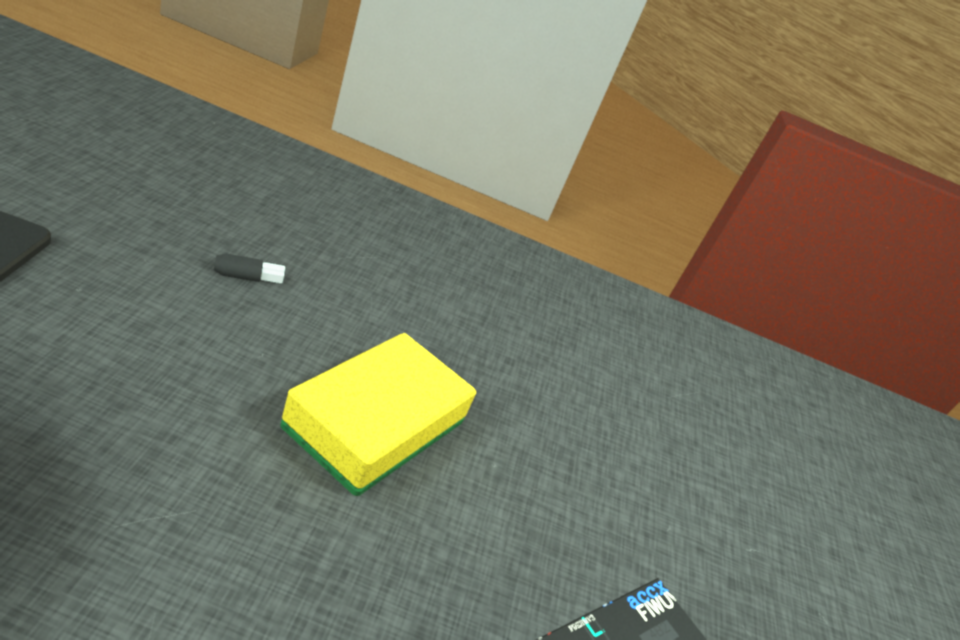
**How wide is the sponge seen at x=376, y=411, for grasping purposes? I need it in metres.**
Around 0.068 meters

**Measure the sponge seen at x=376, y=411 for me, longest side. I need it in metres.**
Around 0.099 meters

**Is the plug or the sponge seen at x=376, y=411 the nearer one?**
The sponge

